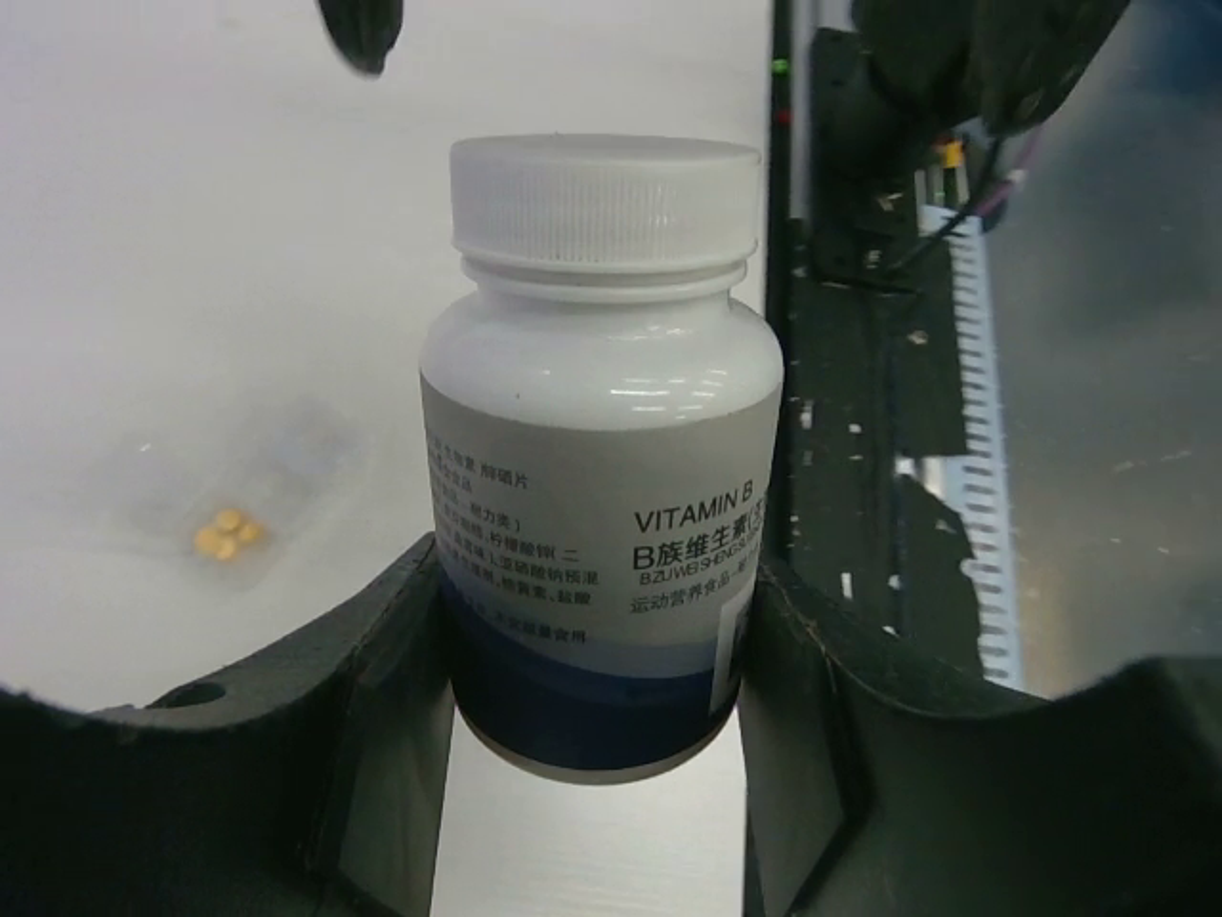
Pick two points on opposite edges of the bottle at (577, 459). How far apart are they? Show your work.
Physical size ~ 4.6 cm
Edge pixels: (428, 459), (770, 459)
Size in the image = 770 - 428 = 342 px
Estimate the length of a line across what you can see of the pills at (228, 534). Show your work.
Physical size ~ 2.5 cm
Edge pixels: (206, 555), (250, 516)
Size in the image = sqrt((250 - 206)**2 + (555 - 516)**2) = 59 px
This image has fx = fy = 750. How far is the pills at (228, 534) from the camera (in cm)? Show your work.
Distance = focal length * physical size / size in the image = 750 * 2.5 / 59 = 31.8 cm
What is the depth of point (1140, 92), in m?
0.552
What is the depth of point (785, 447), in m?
0.406
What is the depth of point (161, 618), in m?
0.321
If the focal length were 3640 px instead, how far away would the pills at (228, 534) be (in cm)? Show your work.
Distance = focal length * physical size / size in the image = 3640 * 2.5 / 59 = 154.2 cm
